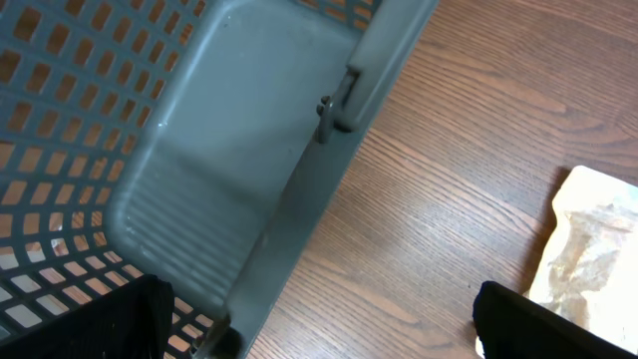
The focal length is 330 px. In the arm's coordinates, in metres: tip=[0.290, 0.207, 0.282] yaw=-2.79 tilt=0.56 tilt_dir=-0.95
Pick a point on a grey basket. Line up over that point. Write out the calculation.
Grey basket: at (200, 150)
Where the gripper would land: (359, 229)
Error right in the picture ≈ -0.190 m
Error up in the picture ≈ 0.094 m
Picture right, in the arm's axes = (cos(yaw), sin(yaw)) = (cos(-2.79), sin(-2.79)) = (-0.939, -0.344)
Picture up, in the arm's axes = (-sin(yaw), cos(yaw)) = (0.344, -0.939)
Move = error right * picture right + error up * picture up = -0.190 * (-0.939, -0.344) + 0.094 * (0.344, -0.939) = (0.211, -0.023) m
New position = tip + move = (0.290, 0.207) + (0.211, -0.023) = (0.501, 0.184) m
Length of the move = sqrt(0.211^2 + (-0.023)^2) = 0.212 m
Lined up before moving (within 0.02 m)? 0.212 >= 0.02, so no
